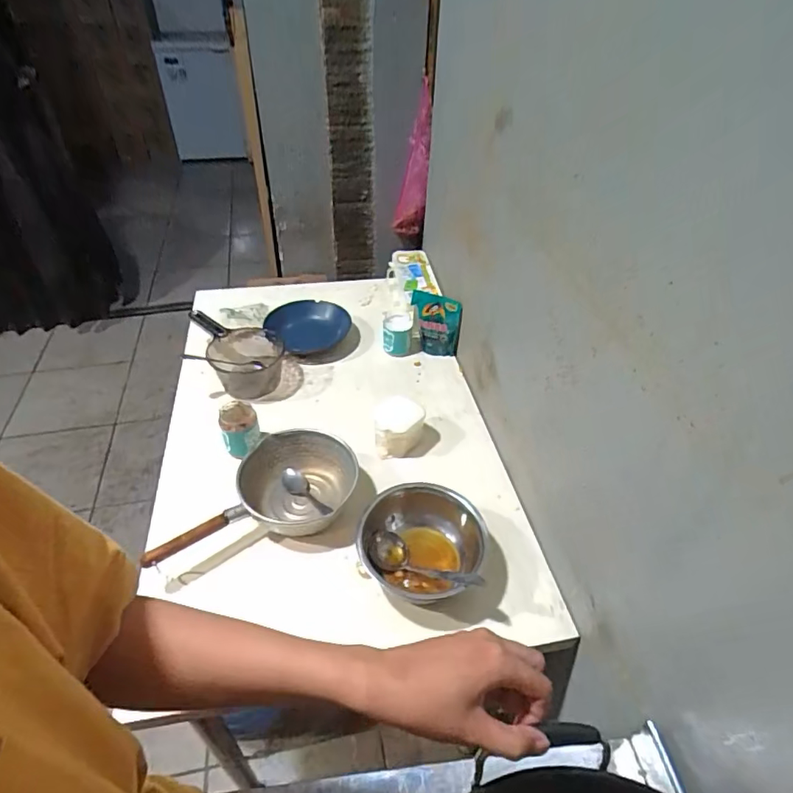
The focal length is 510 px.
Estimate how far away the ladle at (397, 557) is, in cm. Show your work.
Endpoints: (375, 533), (480, 585)
Physical size ≈ 16.7 cm
Size in pixels = √((480 − 375)² + (585 − 533)²) = 117 px
Distance from the camera = focal length × physical size ÷ size in pixels = 510 × 16.7 ÷ 117 = 72.8 cm
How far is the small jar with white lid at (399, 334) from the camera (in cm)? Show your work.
Endpoints: (398, 312), (398, 357)
Physical size ≈ 9.9 cm
Size in pixels = 357 − 312 = 45 px
Distance from the camera = focal length × physical size ÷ size in pixels = 510 × 9.9 ÷ 45 = 112.2 cm
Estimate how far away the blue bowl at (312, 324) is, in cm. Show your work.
Endpoints: (263, 328), (349, 314)
Physical size ≈ 20.3 cm
Size in pixels = √((349 − 263)² + (328 − 314)²) = 87 px
Distance from the camera = focal length × physical size ÷ size in pixels = 510 × 20.3 ÷ 87 = 119.0 cm
